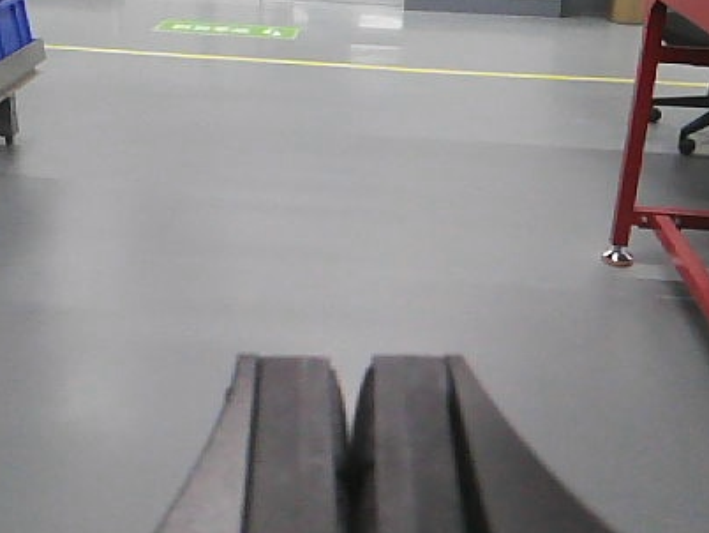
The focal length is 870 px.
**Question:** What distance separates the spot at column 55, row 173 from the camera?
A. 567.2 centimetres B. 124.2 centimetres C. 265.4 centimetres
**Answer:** C

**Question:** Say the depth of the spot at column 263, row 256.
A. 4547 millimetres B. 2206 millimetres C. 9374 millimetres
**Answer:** B

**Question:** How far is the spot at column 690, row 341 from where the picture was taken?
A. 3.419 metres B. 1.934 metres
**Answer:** B

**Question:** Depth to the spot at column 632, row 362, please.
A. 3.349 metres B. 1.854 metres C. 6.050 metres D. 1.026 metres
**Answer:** B

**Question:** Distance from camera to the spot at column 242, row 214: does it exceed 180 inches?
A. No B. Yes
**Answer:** A

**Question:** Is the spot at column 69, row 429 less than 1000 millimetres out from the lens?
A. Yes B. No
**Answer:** B

